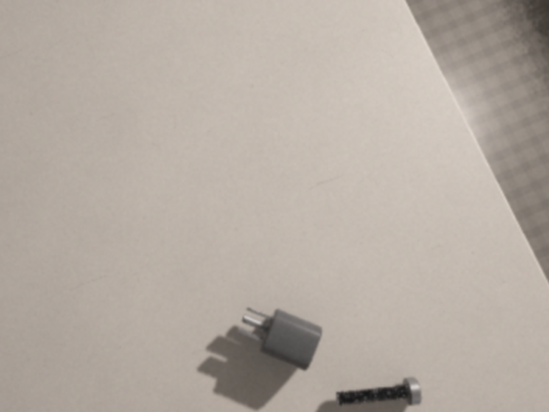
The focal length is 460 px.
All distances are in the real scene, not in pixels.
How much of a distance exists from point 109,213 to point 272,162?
0.106 m

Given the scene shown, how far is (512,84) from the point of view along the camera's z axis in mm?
1137

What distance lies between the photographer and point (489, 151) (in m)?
1.103

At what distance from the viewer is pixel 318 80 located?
298 millimetres

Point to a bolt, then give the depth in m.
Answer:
[383, 394], 0.252 m

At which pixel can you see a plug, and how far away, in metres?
(286, 338), 0.242 metres

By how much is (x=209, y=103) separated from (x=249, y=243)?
0.093m

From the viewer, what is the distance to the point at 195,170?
28.4cm

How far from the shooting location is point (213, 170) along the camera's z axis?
28.4 cm

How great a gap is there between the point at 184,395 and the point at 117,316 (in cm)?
6.1

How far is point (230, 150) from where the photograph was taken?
28.7 centimetres

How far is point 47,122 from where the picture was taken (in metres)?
0.286

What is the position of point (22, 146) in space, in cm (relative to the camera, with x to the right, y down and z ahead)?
(-15.8, -3.7, 28.3)

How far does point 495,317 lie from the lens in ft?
0.896

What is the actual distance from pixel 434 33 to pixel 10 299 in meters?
1.147

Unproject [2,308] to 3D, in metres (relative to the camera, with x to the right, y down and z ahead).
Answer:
(-0.164, 0.061, 0.264)
